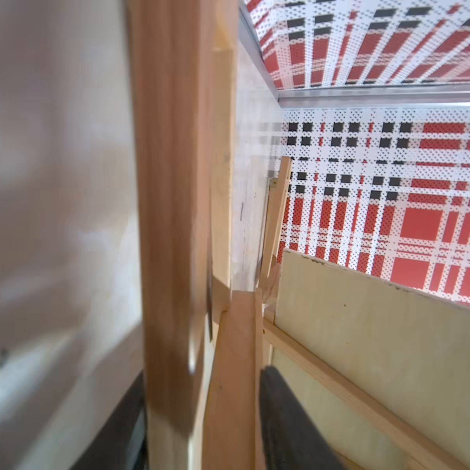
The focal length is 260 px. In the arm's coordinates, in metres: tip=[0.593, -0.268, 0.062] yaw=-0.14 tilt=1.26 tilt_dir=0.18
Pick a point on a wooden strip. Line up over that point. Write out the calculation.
Wooden strip: pixel (415, 444)
Spot straight below the gripper: (118, 359)
Gap right in the picture ≈ 0.194 m
Gap up in the picture ≈ -0.170 m
Picture right, in the arm's axes = (cos(yaw), sin(yaw)) = (cos(-0.14), sin(-0.14)) = (0.990, -0.140)
Picture up, in the arm's axes = (-sin(yaw), cos(yaw)) = (0.140, 0.990)
Move = gap right × picture right + gap up × picture up = 0.194 × (0.990, -0.140) + (-0.170) × (0.140, 0.990) = (0.168, -0.195) m
Goal = tip + move = (0.593, -0.268) + (0.168, -0.195) = (0.761, -0.463) m
Length of the move = √(0.168² + (-0.195)²) = 0.257 m
Already lined up (within 0.02 m)? 0.257 ≥ 0.02, so no
